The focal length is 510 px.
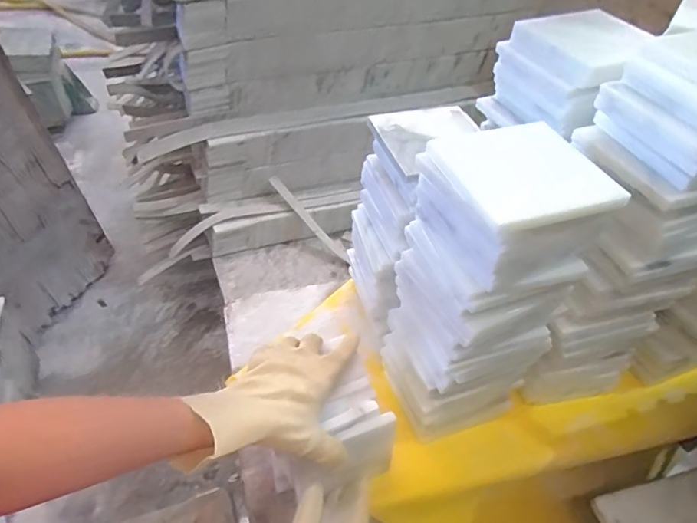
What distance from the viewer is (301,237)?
1.575 meters

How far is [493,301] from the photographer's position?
0.374 meters

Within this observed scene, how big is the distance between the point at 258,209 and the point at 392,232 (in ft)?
3.394

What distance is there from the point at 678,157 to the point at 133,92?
1.502 metres

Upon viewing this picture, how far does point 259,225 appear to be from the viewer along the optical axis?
1495 millimetres

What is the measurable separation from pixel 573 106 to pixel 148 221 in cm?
134.1

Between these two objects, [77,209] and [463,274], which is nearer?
[463,274]

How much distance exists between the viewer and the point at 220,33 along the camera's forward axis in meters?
1.305

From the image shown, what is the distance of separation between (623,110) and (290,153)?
1.186 metres

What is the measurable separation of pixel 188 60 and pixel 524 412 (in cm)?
118.9

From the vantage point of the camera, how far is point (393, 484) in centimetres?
53.7

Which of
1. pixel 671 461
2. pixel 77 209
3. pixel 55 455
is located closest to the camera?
pixel 55 455

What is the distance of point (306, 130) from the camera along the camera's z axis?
145.4cm

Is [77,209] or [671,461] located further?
[77,209]

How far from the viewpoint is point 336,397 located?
1.594 ft

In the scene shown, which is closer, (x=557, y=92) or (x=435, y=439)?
(x=557, y=92)

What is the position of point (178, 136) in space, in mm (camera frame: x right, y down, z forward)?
(-467, -344, 1412)

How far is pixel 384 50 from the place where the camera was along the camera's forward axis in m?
1.472

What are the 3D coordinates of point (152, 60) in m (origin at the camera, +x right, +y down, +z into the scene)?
(-0.544, -0.560, 1.431)

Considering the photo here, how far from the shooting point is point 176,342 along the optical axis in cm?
164.4

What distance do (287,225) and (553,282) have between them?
3.921ft

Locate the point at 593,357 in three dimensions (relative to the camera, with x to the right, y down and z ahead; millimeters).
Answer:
(255, 101, 538)

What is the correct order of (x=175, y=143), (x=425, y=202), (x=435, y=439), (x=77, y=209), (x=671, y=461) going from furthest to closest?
(x=77, y=209), (x=175, y=143), (x=671, y=461), (x=435, y=439), (x=425, y=202)
